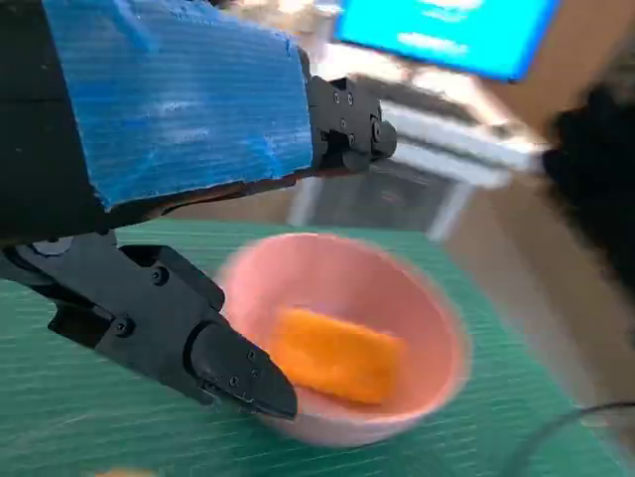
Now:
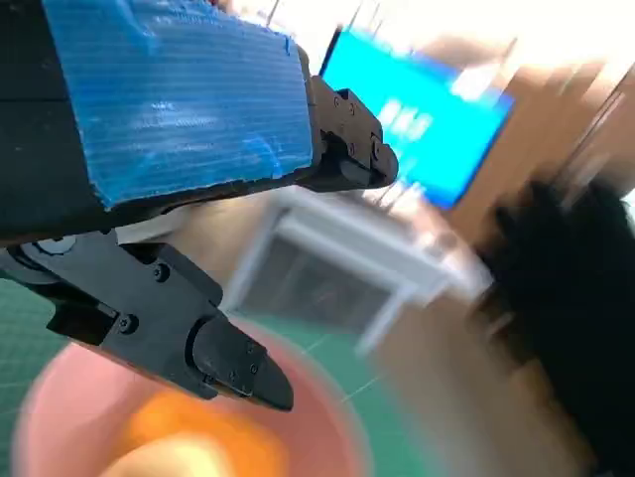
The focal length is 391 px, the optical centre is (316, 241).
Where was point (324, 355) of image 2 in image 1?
[405, 251]
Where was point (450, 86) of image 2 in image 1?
out of view
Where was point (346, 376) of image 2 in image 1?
[428, 266]
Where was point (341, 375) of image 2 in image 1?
[423, 266]
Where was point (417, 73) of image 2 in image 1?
out of view
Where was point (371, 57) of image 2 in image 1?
out of view
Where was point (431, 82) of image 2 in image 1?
out of view
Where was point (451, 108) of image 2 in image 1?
out of view
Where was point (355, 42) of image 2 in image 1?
out of view
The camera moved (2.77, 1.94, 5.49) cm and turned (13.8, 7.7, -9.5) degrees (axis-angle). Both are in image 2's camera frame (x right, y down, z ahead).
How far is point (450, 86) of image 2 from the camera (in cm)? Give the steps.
Match in image 1: out of view, so can't triangulate
Depth ≈ 113.1 cm
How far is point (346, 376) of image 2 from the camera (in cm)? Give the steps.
Match in image 1: (428, 266)
Lens distortion: small
Without the rotation = (428, 266) rotated by (-13.8, -7.7, 9.5) degrees = (363, 376)
Disparity in x = 363 - 346 = 17 px
Pixels from centre = 363 - 316 = 47 px
Depth = (focal length * move right - pixels from centre * move ahead) / disparity = (391 * 2.77 - 47 * 5.49) / 17 = (1083.07 - 258.03) / 17 = 825.04 / 17 = 48.5 cm
